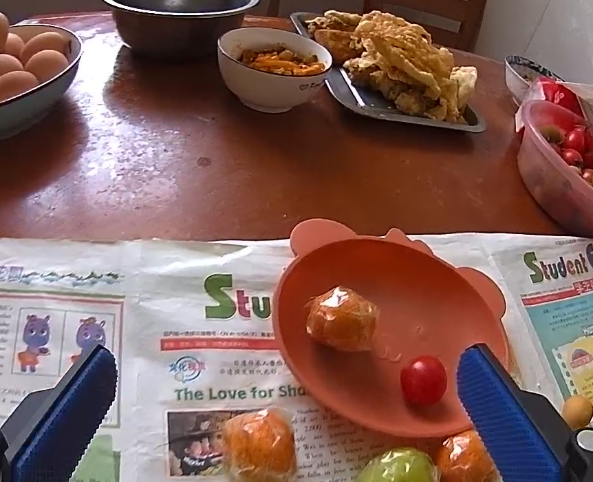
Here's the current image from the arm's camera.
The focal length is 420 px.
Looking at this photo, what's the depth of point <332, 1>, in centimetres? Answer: 119.9
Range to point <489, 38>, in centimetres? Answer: 111.0
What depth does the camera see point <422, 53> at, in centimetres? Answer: 44.5
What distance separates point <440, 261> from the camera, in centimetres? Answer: 28.9
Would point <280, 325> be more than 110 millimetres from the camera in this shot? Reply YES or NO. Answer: YES
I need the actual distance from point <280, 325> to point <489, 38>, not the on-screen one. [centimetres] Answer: 126.2
